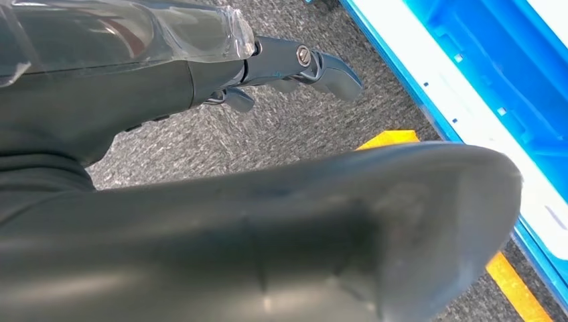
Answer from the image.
**Question:** What is the distance between the surface at column 447, row 95 and the surface at column 195, row 145, measured point to point?
A. 196.1 in
B. 42.8 in
C. 91.6 in
D. 20.0 in
**Answer:** D. 20.0 in

**Question:** Depth to the surface at column 510, row 59, please.
A. 12.6 in
B. 7.5 in
**Answer:** B. 7.5 in

**Question:** Taking depth into account, what's the distance between the surface at column 536, row 97 and the surface at column 303, row 135?
A. 8.7 in
B. 16.6 in
**Answer:** B. 16.6 in

**Question:** How far apart, point to point, are the surface at column 510, row 59 and the surface at column 421, row 16?
A. 1.8 in
B. 2.7 in
**Answer:** B. 2.7 in

**Question:** does the surface at column 447, row 95 sit further than 5 in away from the lens
A. Yes
B. No
**Answer:** A. Yes

**Question:** Is the surface at column 195, row 145 nearer to the camera than the surface at column 536, row 97, or the other way round?
A. the surface at column 195, row 145
B. the surface at column 536, row 97
**Answer:** B. the surface at column 536, row 97

**Question:** Camera-to-surface at column 421, row 16 range?
A. 39.8 in
B. 8.5 in
C. 18.4 in
D. 3.9 in
**Answer:** B. 8.5 in

**Question:** How far does the camera sit from the surface at column 303, row 135?
A. 48.1 in
B. 23.3 in
**Answer:** B. 23.3 in

